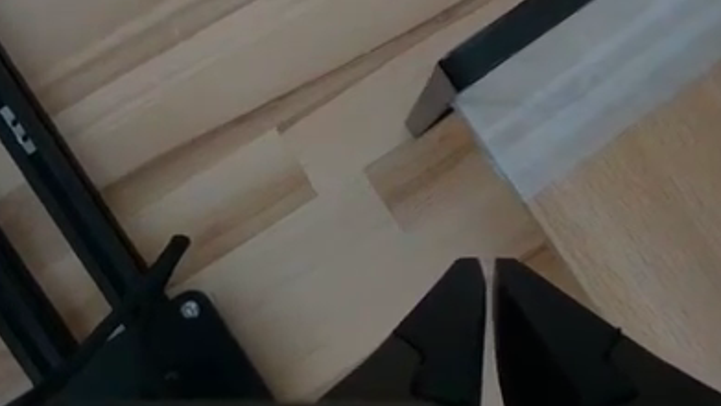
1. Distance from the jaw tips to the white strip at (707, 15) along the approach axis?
about 4.9 inches
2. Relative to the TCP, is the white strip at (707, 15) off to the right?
yes
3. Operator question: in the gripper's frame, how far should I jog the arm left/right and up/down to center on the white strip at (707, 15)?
3.4 inches right; 1.6 inches up
